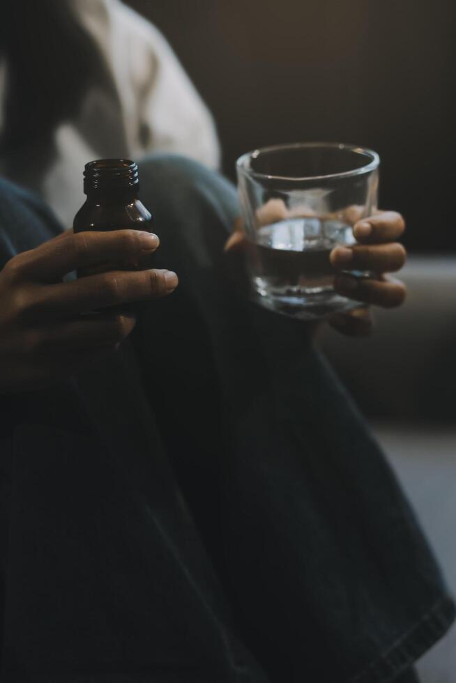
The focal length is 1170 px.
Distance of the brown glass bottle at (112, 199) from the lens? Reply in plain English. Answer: The distance between the lens and the brown glass bottle at (112, 199) is 61.9 cm.
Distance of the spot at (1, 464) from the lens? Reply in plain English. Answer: The distance between the lens and the spot at (1, 464) is 67.2 cm.
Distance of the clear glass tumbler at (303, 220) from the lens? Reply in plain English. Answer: The distance between the lens and the clear glass tumbler at (303, 220) is 72.3 cm.
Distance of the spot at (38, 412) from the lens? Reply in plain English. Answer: The distance between the lens and the spot at (38, 412) is 67.9 cm.
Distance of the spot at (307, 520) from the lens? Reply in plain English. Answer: The distance between the lens and the spot at (307, 520) is 76.8 cm.
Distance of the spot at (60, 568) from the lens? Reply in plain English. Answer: The distance between the lens and the spot at (60, 568) is 67.4 cm.
